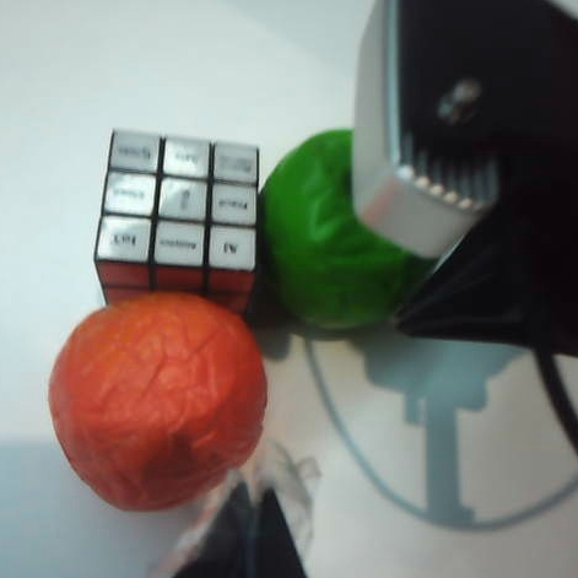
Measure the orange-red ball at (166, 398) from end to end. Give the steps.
Real size ≈ 6.8 cm
Edge pixels: (55, 431), (262, 370)
Size in pixels = √((262 - 55)² + (431 - 370)²) = 216 px
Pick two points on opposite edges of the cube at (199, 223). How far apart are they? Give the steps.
Real size ≈ 5.5 cm
Edge pixels: (101, 215), (256, 228)
Size in pixels = √((256 - 101)² + (228 - 215)²) = 156 px
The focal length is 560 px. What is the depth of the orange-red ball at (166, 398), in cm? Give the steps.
Depth = focal length × real size / size in pixels = 560 × 6.8 / 216 = 17.6 cm
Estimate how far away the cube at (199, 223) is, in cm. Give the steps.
Depth = focal length × real size / size in pixels = 560 × 5.5 / 156 = 19.7 cm
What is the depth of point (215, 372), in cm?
17.0
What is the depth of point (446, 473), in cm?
24.6
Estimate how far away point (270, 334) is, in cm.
25.4
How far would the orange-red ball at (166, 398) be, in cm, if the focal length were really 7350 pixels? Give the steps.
Depth = focal length × real size / size in pixels = 7350 × 6.8 / 216 = 231.4 cm
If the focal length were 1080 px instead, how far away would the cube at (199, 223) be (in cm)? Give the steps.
Depth = focal length × real size / size in pixels = 1080 × 5.5 / 156 = 38.1 cm
